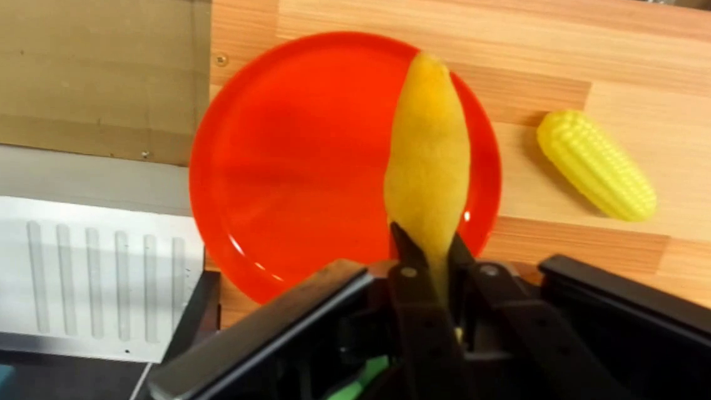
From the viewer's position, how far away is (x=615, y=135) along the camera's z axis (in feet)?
0.954

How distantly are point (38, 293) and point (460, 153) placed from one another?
315 mm

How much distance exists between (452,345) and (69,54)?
1.252ft

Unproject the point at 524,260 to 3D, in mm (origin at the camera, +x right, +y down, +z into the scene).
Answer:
(117, 42, 319)

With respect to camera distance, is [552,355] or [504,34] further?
[504,34]

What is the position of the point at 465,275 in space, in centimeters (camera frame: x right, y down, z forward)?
(3.1, 2.2, 13.1)

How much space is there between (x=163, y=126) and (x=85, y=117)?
0.201ft

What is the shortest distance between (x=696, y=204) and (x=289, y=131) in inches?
10.74

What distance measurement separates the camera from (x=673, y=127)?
0.951 ft

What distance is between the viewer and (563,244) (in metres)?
0.315

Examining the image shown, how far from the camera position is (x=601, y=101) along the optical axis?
283mm

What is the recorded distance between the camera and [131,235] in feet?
1.006

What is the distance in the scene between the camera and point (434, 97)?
0.152 metres

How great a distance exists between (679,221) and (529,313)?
0.282m

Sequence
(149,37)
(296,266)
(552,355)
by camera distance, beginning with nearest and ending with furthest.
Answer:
(552,355) → (296,266) → (149,37)

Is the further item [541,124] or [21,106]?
[21,106]

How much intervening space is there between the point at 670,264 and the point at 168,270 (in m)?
0.351

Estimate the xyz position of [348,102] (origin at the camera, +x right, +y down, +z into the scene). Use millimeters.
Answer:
(-4, -59, 276)

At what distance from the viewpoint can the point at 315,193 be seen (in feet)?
0.969

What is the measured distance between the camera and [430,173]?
0.490ft

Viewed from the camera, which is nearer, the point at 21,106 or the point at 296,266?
the point at 296,266

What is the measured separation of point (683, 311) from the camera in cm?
10.2

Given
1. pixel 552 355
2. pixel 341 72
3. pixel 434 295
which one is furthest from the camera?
pixel 341 72
